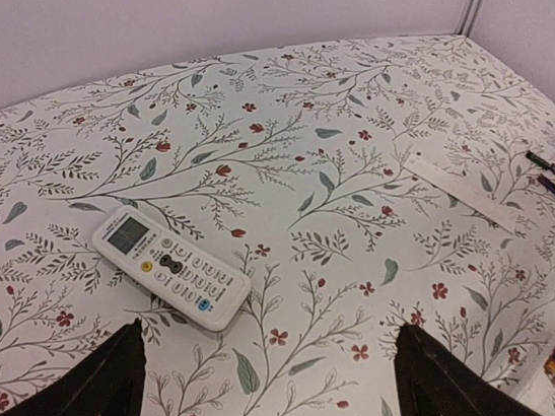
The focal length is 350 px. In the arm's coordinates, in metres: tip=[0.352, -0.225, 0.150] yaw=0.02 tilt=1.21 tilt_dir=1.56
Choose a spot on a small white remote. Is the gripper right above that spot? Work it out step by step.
Small white remote: pixel (194, 281)
Spot straight below the gripper: (251, 396)
Error right in the image: about -0.044 m
Error up in the image: about 0.078 m
Image right, in the arm's axes = (cos(yaw), sin(yaw)) = (cos(0.02), sin(0.02)) = (1.000, 0.020)
Image up, in the arm's axes = (-sin(yaw), cos(yaw)) = (-0.020, 1.000)
Move = error right * image right + error up * image up = -0.044 * (1.000, 0.020) + 0.078 * (-0.020, 1.000) = (-0.046, 0.077) m
New position = tip + move = (0.352, -0.225) + (-0.046, 0.077) = (0.306, -0.148) m
Distance to move = sqrt((-0.046)^2 + 0.077^2) = 0.090 m
Lined up (within 0.02 m)? 0.090 >= 0.02, so no
